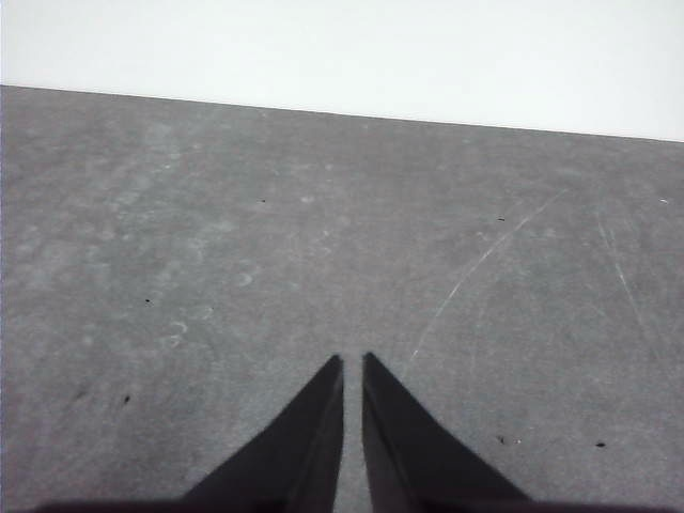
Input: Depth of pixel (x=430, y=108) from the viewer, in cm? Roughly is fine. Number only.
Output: 69
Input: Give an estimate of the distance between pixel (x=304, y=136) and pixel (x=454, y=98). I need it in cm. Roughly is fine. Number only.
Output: 23
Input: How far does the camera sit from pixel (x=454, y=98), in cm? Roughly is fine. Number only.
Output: 68
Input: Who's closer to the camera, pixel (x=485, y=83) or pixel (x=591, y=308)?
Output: pixel (x=591, y=308)
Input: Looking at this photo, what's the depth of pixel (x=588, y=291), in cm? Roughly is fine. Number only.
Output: 37
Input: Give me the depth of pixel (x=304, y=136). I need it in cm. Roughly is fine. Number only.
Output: 61
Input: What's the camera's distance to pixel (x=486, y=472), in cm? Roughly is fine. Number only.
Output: 7
